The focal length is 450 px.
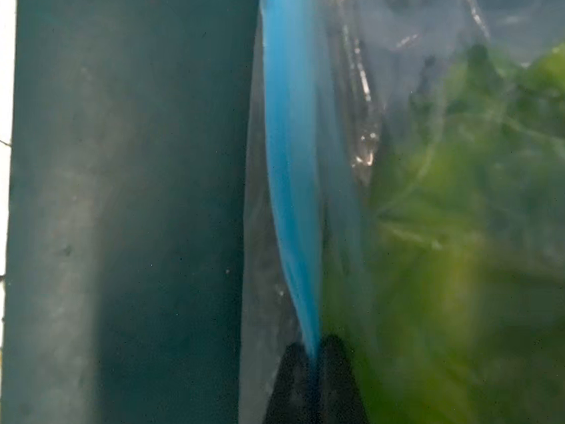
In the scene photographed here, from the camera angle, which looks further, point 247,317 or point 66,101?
point 247,317

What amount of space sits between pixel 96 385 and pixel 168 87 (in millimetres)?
75

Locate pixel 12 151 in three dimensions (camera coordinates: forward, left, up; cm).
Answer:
(11.3, 6.7, 1.5)

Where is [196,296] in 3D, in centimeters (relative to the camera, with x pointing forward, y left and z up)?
(13.3, 2.4, -2.0)

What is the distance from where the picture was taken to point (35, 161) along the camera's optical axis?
115mm

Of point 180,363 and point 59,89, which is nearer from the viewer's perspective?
point 59,89

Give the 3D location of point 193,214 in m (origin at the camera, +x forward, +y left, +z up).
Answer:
(0.129, 0.025, 0.001)

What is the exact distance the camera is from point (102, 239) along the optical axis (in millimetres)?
123

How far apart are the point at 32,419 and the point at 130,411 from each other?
23 mm

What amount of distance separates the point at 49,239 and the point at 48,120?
2.8 cm

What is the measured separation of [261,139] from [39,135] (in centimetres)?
5.8

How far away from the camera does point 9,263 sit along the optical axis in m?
0.117

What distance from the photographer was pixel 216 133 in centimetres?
12.7

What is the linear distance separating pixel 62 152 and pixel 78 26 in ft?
0.101

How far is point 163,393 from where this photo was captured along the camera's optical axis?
135mm

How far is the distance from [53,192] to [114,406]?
5.5 cm

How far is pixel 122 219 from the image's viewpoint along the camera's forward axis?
0.405 ft

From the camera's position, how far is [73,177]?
0.118 meters

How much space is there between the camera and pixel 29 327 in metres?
0.121

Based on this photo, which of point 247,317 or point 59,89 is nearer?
point 59,89

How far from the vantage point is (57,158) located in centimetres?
11.6
